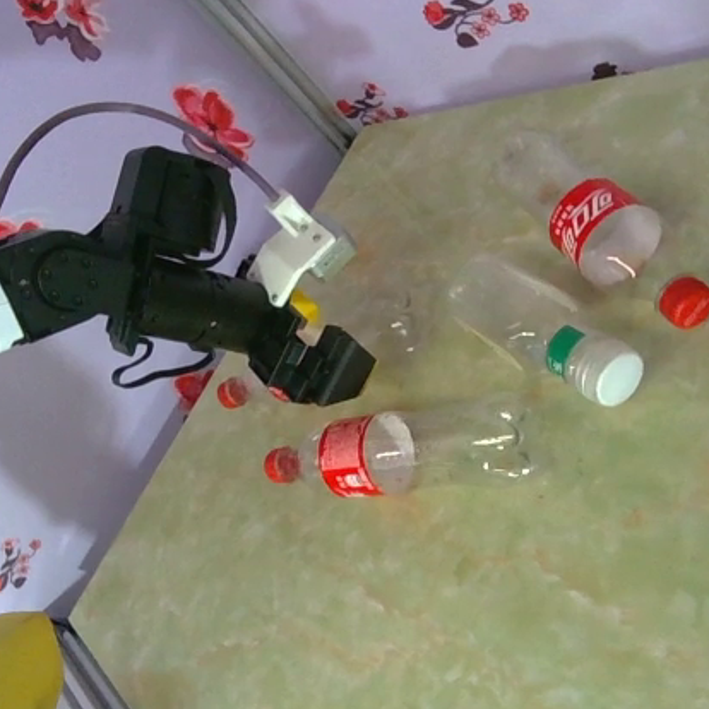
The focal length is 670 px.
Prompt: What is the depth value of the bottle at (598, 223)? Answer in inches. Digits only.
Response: 17.7

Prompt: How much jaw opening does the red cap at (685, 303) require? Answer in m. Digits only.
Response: 0.029

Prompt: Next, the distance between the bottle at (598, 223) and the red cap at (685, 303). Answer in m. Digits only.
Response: 0.084

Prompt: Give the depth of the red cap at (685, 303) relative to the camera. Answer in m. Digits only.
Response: 0.402

